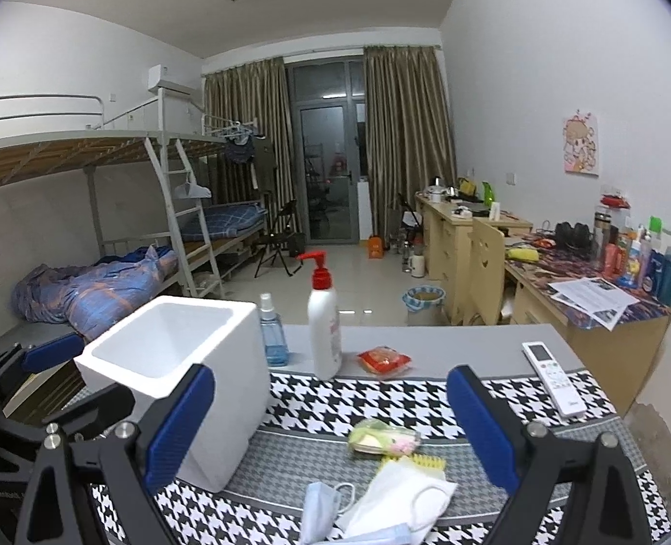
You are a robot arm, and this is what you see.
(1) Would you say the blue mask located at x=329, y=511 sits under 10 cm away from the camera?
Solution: no
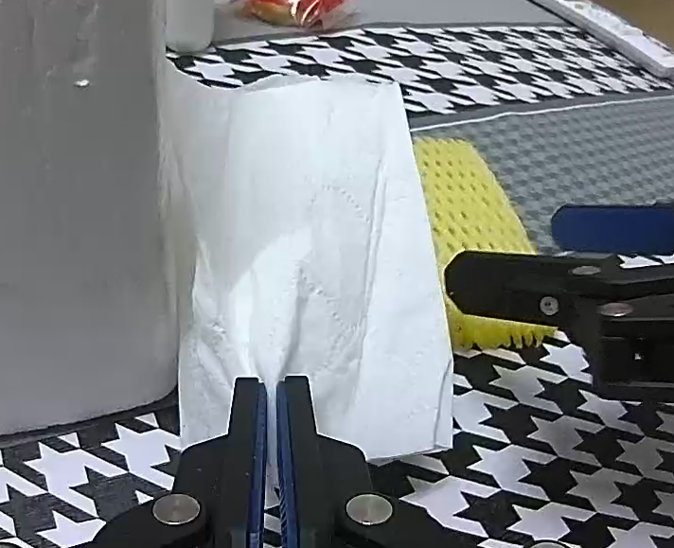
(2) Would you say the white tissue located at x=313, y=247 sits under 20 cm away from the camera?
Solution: yes
